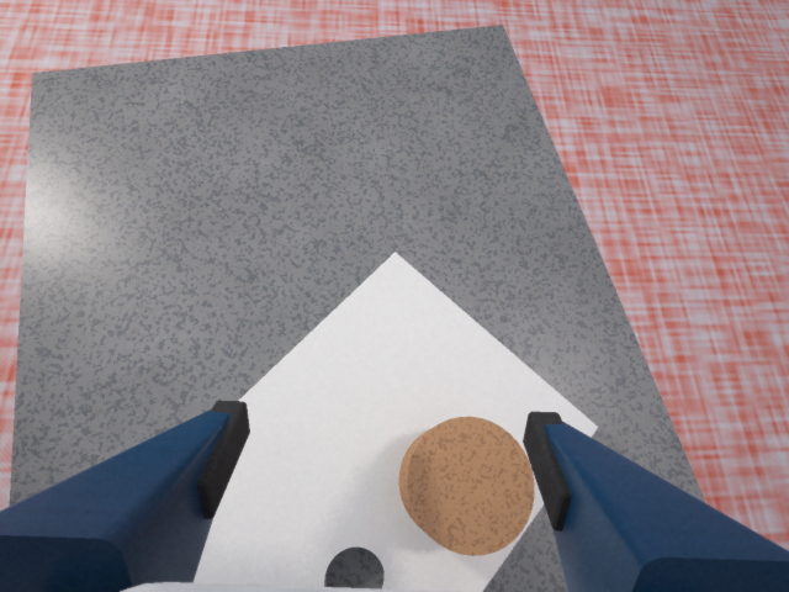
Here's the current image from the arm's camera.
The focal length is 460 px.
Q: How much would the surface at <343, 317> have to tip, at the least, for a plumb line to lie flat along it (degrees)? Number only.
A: 90
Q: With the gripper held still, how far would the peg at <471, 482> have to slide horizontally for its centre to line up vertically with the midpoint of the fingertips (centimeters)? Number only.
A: 3.8
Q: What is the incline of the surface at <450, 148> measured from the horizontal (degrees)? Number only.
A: 0
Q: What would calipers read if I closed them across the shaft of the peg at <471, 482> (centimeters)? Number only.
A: 4.7
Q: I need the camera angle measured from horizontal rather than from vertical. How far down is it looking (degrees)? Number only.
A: 69
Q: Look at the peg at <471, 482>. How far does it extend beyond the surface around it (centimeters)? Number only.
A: 3.6
